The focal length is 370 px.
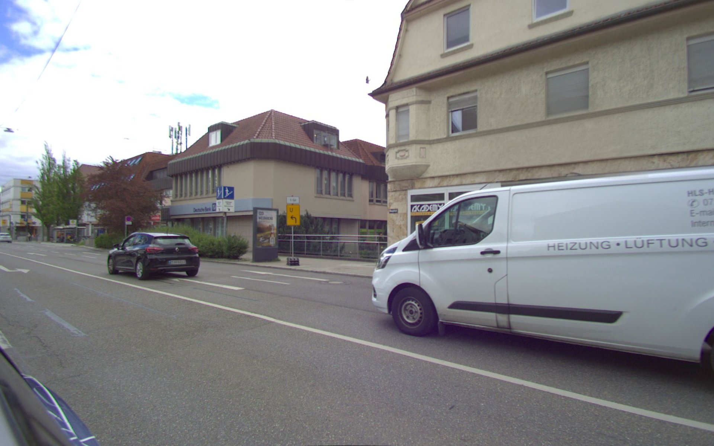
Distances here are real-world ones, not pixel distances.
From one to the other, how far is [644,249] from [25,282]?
581 inches

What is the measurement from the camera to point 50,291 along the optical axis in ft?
31.3

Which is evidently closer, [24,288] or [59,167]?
[24,288]

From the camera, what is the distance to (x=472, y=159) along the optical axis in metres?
13.3

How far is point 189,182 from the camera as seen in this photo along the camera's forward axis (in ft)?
113

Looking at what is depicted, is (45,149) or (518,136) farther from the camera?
(45,149)

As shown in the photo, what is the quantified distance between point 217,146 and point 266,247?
718 inches

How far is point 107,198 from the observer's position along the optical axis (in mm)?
34451

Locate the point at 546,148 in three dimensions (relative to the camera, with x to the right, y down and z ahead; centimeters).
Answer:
(611, -225, 1165)

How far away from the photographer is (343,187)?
3454cm

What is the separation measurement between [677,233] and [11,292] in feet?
42.8

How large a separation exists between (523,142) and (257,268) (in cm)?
1154

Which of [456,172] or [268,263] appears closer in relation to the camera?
[456,172]

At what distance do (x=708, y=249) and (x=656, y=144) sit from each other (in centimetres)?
895

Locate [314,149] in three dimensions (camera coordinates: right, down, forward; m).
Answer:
(-3.10, -5.94, 31.49)

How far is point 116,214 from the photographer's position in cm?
3320

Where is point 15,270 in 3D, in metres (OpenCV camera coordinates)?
(-13.30, 1.88, 14.68)

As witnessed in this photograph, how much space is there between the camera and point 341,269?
1489 cm

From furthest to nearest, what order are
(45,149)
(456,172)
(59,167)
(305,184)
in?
(45,149) > (59,167) > (305,184) > (456,172)

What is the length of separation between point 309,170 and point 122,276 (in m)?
20.0

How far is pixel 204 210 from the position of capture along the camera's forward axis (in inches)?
1267

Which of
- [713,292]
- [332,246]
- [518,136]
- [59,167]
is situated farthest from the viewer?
[59,167]

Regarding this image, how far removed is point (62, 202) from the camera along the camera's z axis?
5508 cm
